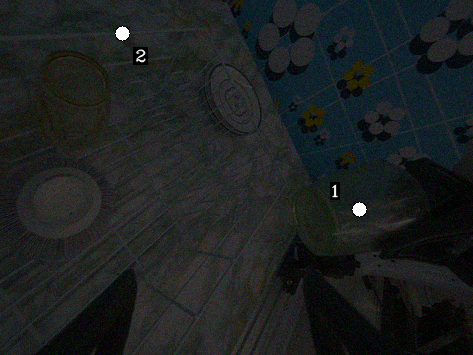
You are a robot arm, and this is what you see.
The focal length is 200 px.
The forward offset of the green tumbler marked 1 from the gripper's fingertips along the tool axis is 7.5 cm.
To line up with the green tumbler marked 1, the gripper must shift right.
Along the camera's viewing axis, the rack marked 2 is 24.7 cm out.
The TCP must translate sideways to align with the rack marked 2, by 11.7 cm to the left.
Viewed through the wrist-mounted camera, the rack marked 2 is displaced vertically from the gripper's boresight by 11.3 cm up.
